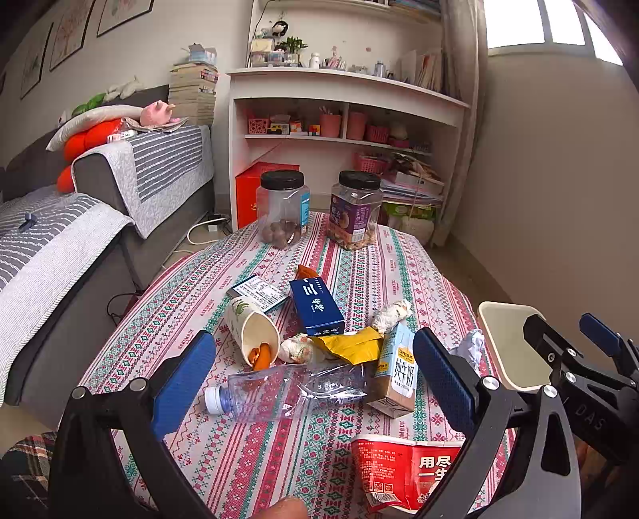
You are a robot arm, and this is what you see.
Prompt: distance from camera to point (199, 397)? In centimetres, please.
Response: Close to 24.4 centimetres.

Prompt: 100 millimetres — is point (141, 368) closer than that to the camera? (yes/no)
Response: no

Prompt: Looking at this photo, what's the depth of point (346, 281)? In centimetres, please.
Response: Estimated at 46.8 centimetres.

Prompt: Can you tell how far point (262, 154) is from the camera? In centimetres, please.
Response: It's 119.5 centimetres away.

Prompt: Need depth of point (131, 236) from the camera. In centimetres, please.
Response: Somewhere near 59.9 centimetres.

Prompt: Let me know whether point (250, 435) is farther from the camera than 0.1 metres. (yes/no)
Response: yes

